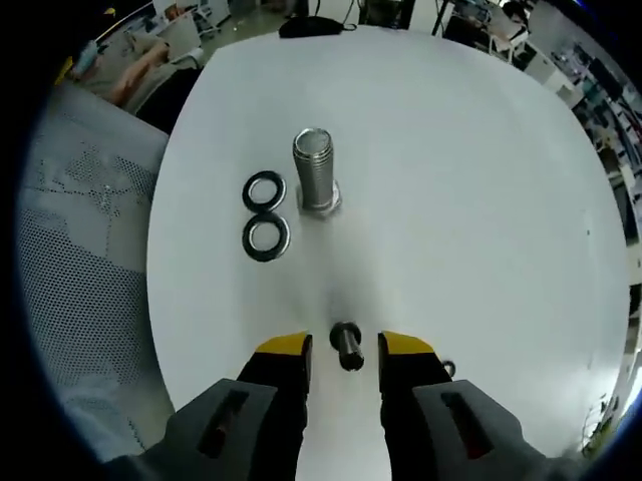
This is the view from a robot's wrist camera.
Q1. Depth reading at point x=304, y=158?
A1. 3.5 inches

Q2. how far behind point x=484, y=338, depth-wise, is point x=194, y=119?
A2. 2.1 inches

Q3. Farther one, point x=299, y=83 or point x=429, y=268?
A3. point x=299, y=83

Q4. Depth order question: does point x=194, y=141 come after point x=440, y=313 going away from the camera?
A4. yes

